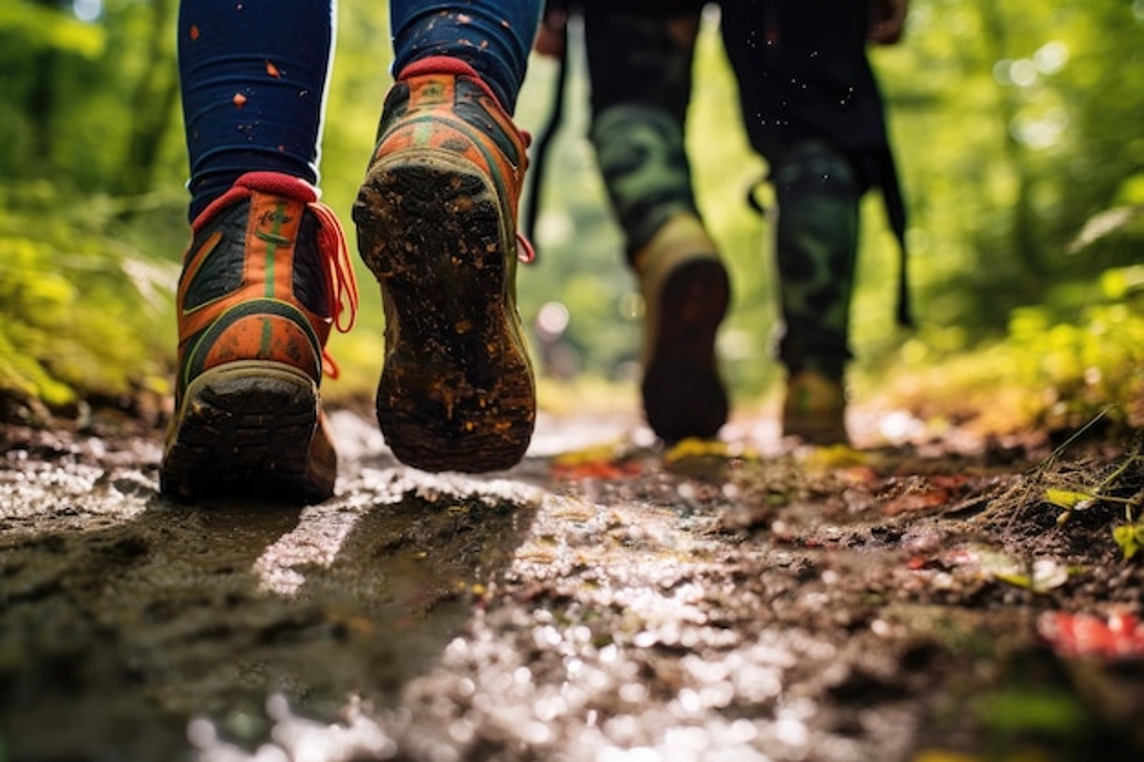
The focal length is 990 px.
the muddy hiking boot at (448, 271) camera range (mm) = 658
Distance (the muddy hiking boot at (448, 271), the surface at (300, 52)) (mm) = 218
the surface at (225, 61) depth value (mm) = 715
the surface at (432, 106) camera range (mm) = 671
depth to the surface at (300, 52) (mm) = 730
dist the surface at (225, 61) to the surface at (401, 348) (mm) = 246
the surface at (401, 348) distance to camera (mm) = 693
